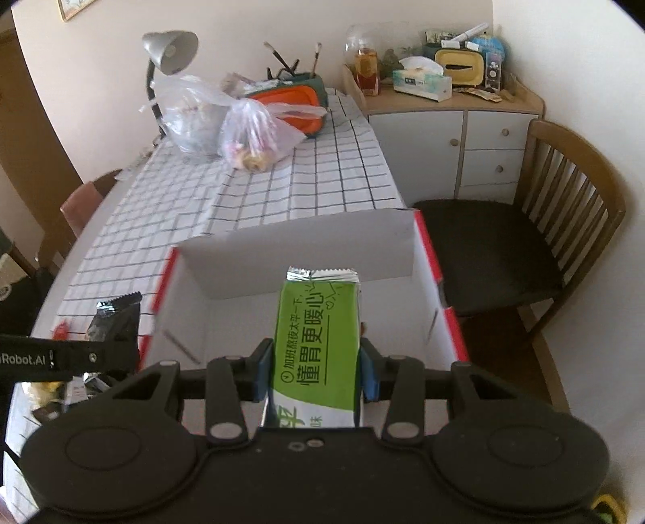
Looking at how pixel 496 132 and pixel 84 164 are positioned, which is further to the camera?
pixel 84 164

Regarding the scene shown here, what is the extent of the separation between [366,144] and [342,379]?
59.9 centimetres

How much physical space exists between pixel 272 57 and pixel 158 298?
92.5cm

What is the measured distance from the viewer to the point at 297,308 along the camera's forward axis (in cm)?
13.8

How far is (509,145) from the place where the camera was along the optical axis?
73.4 cm

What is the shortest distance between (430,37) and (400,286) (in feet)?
3.138

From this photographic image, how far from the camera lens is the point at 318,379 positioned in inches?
4.60

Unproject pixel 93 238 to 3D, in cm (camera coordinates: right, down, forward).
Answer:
(-55.4, -9.0, 59.4)

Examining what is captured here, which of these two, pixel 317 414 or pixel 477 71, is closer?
pixel 317 414

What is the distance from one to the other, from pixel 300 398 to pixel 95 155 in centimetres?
143.1

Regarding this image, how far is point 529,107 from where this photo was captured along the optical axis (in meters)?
0.651

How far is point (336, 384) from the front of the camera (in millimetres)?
115

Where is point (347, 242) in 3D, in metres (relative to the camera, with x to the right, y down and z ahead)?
(0.033, -0.034, 0.326)

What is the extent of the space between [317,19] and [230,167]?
0.623m

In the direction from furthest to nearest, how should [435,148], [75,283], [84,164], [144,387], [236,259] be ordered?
[84,164] > [435,148] > [75,283] > [236,259] > [144,387]

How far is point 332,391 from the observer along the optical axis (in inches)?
4.47

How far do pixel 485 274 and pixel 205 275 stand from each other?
686 millimetres

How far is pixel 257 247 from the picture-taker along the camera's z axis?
1.080 feet

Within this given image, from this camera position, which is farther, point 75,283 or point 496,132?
point 496,132

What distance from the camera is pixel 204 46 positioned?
0.754 m

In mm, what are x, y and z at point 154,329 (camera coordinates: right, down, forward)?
(-159, 54, 262)

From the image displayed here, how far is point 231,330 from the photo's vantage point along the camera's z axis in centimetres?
36.2

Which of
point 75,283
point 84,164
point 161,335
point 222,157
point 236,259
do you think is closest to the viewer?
point 161,335
